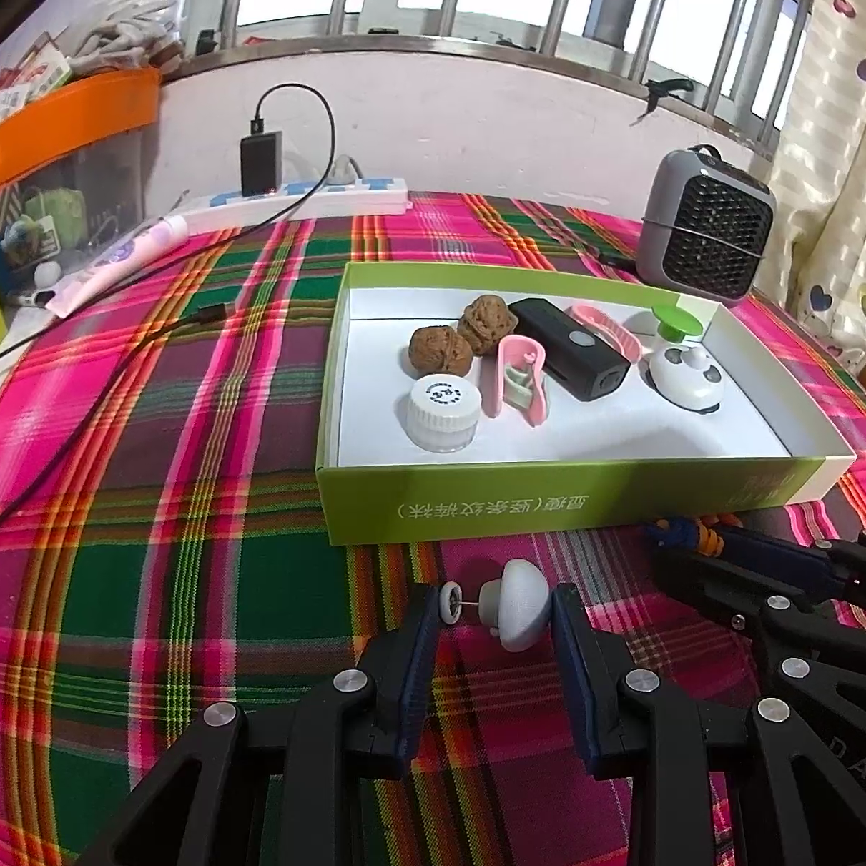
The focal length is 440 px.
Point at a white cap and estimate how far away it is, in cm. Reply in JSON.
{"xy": [444, 407], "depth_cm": 15.3}
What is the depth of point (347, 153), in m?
0.415
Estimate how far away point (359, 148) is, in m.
0.414
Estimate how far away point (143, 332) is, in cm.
18.9
